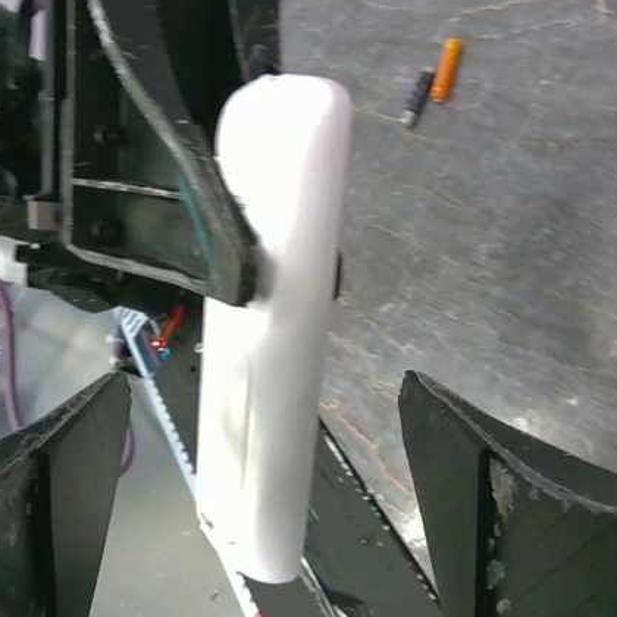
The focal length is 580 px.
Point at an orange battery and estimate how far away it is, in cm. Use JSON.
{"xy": [451, 55], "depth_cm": 38.2}
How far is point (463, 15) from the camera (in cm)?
39.2
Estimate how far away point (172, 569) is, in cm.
44.7
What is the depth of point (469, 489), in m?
0.099
